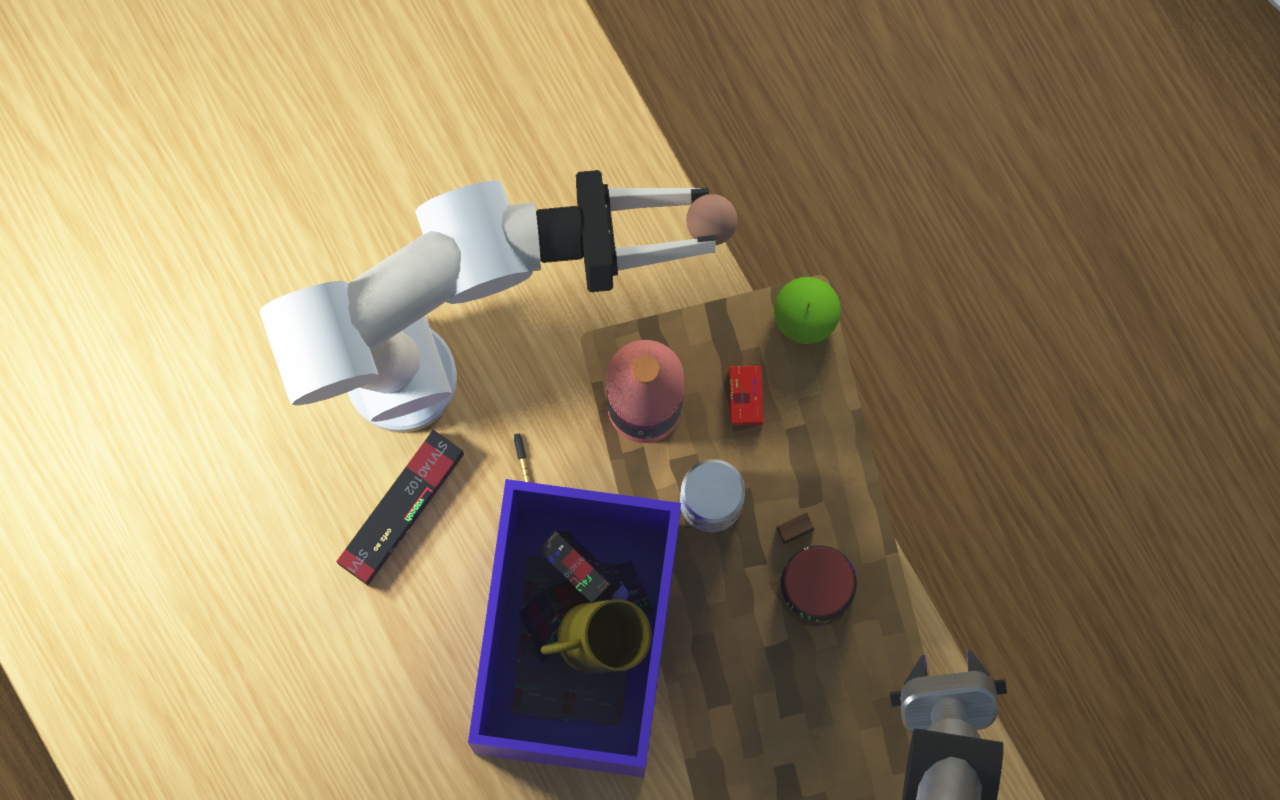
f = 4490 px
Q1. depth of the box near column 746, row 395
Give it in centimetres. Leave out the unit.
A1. 527

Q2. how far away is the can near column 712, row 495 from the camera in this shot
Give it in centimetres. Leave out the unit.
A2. 517

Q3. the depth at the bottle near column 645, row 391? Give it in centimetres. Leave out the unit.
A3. 502

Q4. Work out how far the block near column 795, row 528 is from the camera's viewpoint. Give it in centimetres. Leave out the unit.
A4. 525

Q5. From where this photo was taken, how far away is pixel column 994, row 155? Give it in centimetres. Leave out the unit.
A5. 603

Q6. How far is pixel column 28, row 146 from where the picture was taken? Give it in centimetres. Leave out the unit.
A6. 534

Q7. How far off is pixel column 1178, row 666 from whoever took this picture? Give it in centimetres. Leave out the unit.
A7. 594

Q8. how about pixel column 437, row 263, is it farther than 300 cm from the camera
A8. yes

